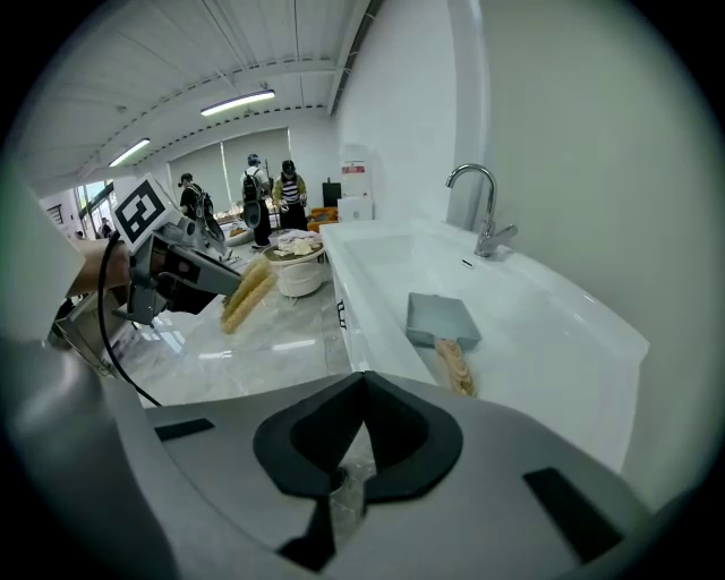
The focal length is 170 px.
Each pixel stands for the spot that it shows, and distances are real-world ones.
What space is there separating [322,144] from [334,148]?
0.32m

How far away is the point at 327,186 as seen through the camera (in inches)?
137.07

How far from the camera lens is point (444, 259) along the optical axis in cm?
58.2

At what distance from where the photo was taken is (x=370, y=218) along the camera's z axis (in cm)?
160.6

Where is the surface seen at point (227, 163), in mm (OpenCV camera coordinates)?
(-3261, -3012, 2880)

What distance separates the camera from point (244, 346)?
113.9 centimetres

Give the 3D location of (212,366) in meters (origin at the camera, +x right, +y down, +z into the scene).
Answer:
(-1.109, 0.563, 0.950)

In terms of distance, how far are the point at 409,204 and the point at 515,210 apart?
0.60 meters

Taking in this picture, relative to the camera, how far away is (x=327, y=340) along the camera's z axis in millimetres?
1238

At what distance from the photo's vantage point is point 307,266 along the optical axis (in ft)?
5.82

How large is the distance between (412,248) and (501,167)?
519 millimetres

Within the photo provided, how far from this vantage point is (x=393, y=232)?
72.4 centimetres

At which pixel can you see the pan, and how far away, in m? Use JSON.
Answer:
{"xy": [442, 318], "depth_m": 0.445}

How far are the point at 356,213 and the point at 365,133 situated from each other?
91.9cm

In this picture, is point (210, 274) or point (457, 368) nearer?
point (210, 274)

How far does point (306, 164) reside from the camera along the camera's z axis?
11.305 ft

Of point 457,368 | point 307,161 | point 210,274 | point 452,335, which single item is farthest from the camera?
point 307,161

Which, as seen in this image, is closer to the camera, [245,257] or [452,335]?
[452,335]
